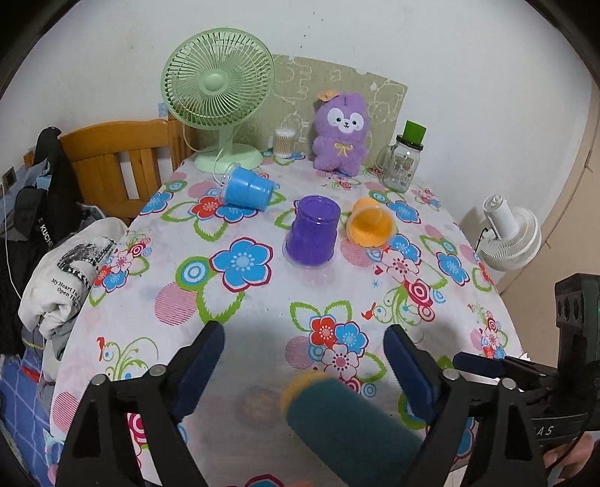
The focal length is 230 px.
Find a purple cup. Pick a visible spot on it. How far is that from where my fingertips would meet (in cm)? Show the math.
Where the fingertips would meet: pixel (301, 321), depth ≈ 13.1 cm
Purple cup: pixel (313, 234), depth ≈ 27.8 cm
Ahead = object depth - fingertip depth = 27.8 - 13.1 = 14.7 cm
Right of the fingertips ≈ 1.5 cm
Down from the fingertips ≈ -6.7 cm
Total distance = √(ahead² + right² + down²) = √(14.7² + 1.5² + (-6.7)²) = 16.2 cm
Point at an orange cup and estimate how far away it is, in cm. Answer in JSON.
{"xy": [369, 223], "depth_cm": 36.7}
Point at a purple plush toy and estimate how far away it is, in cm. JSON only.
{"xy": [341, 135], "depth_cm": 48.7}
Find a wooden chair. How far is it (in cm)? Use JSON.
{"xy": [120, 157], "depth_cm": 53.4}
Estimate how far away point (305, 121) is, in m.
0.548
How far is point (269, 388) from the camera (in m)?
0.199
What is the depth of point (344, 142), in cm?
49.7
